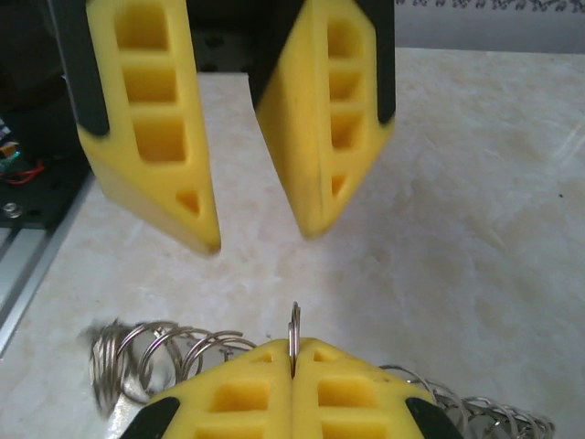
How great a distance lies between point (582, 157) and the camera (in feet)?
1.23

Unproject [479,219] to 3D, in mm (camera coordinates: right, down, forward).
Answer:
(167, -3, 320)

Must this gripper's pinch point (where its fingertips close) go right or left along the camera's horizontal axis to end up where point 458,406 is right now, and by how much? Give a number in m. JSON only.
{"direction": "right", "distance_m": 0.103}

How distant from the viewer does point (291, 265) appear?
28.6cm

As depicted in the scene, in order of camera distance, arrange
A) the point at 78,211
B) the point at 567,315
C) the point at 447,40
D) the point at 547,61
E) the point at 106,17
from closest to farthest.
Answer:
the point at 106,17, the point at 567,315, the point at 78,211, the point at 547,61, the point at 447,40

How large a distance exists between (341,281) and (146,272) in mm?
151

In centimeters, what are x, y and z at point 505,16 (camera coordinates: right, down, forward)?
(32.2, -31.2, 53.8)

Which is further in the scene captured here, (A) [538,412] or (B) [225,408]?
(A) [538,412]

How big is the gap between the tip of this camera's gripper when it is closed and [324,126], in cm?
6.1

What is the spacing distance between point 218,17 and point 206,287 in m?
0.20

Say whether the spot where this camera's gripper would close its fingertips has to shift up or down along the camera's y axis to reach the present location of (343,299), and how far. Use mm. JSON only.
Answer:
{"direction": "down", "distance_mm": 21}

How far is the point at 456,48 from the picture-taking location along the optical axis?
57.0cm

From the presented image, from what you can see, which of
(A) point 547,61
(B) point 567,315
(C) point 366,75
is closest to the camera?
(C) point 366,75

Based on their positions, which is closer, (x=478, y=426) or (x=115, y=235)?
(x=478, y=426)

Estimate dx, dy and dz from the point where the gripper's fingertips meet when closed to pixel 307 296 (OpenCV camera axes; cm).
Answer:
(1.0, 2.0, 17.6)

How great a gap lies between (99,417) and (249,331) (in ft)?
0.34

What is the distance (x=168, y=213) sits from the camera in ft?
0.27

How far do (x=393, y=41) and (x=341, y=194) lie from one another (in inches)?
1.79

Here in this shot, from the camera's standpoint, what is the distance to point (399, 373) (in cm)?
23.6

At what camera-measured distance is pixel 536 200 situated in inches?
13.23

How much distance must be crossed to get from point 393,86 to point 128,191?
0.247 feet

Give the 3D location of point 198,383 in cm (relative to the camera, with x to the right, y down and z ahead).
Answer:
(-1.8, 3.1, 7.0)

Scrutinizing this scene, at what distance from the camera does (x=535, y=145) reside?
1.272 ft

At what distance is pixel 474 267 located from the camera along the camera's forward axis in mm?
288

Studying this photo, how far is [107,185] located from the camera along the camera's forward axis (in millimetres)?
83

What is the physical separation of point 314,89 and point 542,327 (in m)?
0.27

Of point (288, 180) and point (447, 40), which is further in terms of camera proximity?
point (447, 40)
